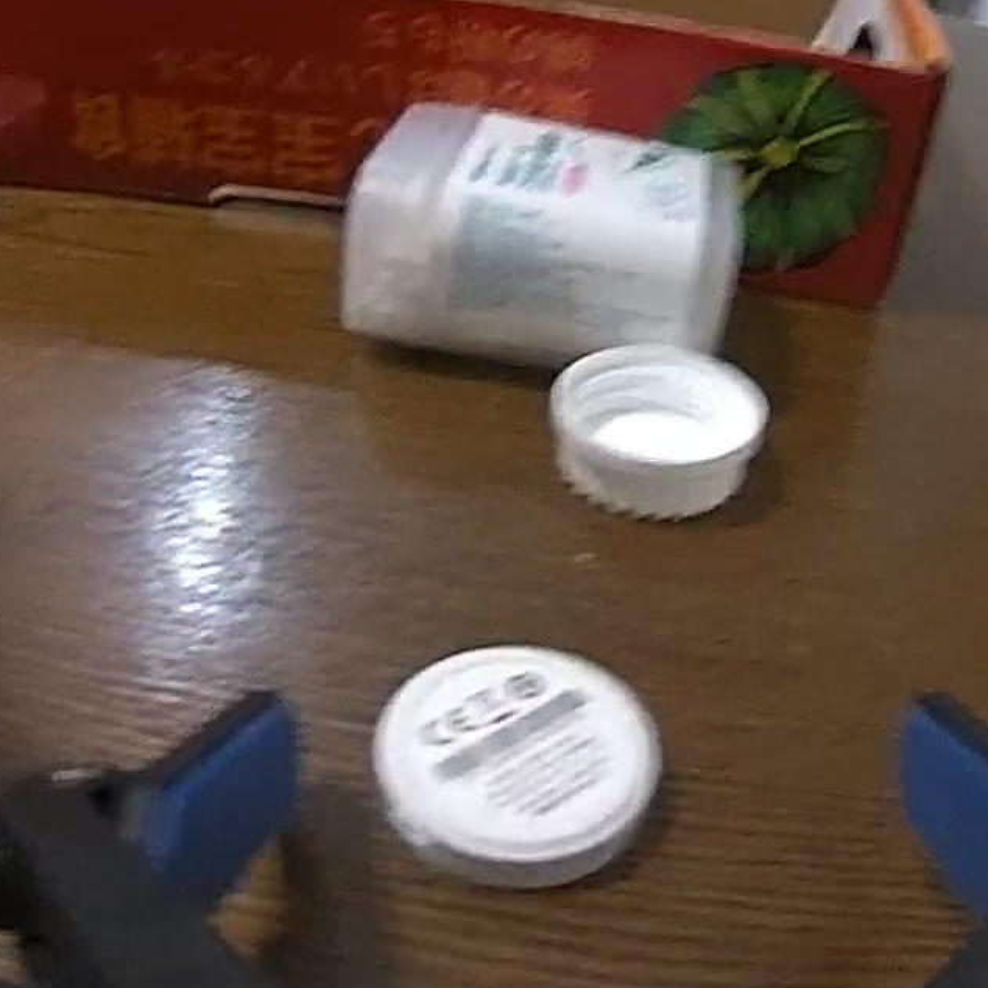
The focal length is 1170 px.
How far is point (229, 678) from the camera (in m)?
0.181
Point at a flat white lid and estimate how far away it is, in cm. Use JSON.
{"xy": [519, 762], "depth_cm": 16.2}
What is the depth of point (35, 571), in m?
0.194
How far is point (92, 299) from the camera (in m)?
0.273
